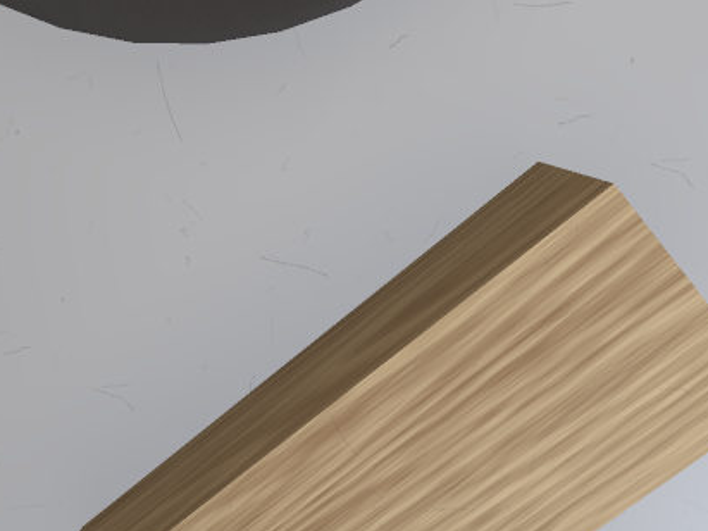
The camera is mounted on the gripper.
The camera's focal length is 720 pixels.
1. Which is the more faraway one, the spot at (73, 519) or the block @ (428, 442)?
The spot at (73, 519).
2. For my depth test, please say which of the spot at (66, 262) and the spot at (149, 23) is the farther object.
The spot at (66, 262).
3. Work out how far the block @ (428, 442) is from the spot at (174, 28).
3.8 inches.
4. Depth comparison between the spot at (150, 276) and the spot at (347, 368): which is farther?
The spot at (150, 276).
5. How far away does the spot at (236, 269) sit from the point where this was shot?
7.1 inches.
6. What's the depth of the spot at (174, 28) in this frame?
5.7 inches.
